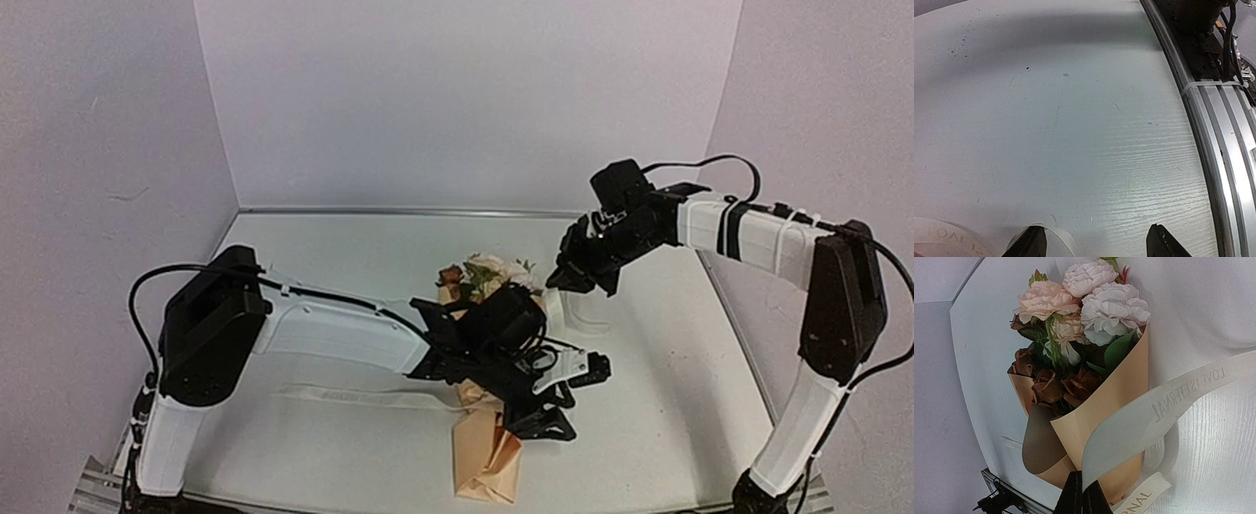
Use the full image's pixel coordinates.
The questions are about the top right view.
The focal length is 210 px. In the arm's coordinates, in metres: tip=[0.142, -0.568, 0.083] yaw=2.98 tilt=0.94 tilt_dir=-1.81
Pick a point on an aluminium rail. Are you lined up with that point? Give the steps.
Aluminium rail: pixel (1233, 169)
Where the gripper would land if it went straight down: (1092, 232)
Error right in the picture ≈ 0.145 m
Error up in the picture ≈ 0.050 m
Picture right, in the arm's axes = (cos(yaw), sin(yaw)) = (cos(2.98), sin(2.98)) = (-0.987, 0.161)
Picture up, in the arm's axes = (-sin(yaw), cos(yaw)) = (-0.161, -0.987)
Move = error right * picture right + error up * picture up = 0.145 * (-0.987, 0.161) + 0.050 * (-0.161, -0.987) = (-0.151, -0.026) m
Goal = tip + move = (0.142, -0.568) + (-0.151, -0.026) = (-0.009, -0.594) m
Distance to move = sqrt((-0.151)^2 + (-0.026)^2) = 0.153 m
Lined up (within 0.02 m)? 0.153 >= 0.02, so no
